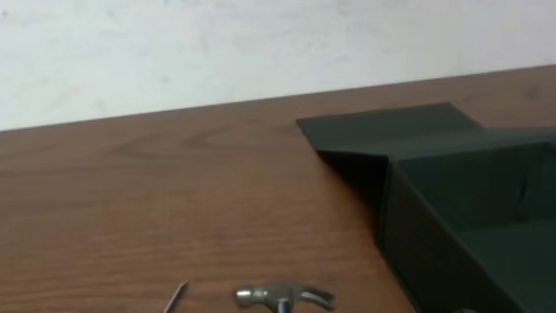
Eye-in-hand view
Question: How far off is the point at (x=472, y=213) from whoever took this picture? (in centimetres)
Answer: 38.3 centimetres

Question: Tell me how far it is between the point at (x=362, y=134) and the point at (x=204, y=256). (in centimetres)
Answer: 25.8 centimetres

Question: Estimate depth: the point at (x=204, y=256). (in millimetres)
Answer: 357 millimetres

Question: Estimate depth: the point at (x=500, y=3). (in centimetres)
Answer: 65.1 centimetres

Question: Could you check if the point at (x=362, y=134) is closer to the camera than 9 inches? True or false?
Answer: false

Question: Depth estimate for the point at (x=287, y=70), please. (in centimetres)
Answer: 61.8 centimetres

